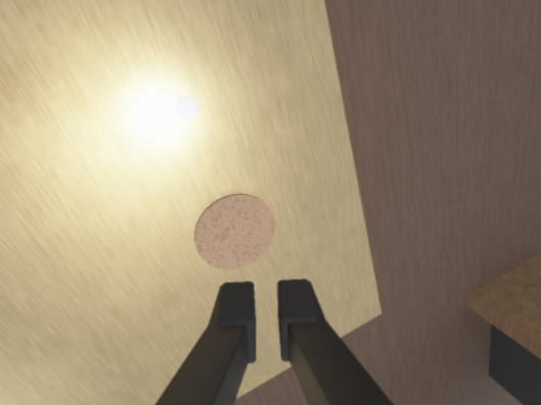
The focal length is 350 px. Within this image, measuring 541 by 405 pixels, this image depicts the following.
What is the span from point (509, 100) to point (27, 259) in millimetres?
1769

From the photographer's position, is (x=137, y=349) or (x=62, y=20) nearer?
(x=62, y=20)

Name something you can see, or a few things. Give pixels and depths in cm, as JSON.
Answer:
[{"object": "coaster", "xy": [234, 231], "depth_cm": 40.0}]

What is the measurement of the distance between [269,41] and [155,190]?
0.186 metres

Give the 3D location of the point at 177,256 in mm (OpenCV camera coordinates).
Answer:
(-105, 61, 389)

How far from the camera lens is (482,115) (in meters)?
1.457

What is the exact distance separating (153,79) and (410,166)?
1.286m

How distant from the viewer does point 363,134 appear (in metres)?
1.267

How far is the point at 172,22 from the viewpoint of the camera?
30.5 cm

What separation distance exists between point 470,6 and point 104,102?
139.6 cm

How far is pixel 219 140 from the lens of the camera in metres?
0.359

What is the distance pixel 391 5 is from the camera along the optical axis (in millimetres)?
1125

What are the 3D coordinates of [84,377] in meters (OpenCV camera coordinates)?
(-0.217, 0.204, 0.400)

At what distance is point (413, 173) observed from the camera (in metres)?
1.430

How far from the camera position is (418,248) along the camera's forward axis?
1.618 meters

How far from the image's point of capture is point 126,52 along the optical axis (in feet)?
0.984
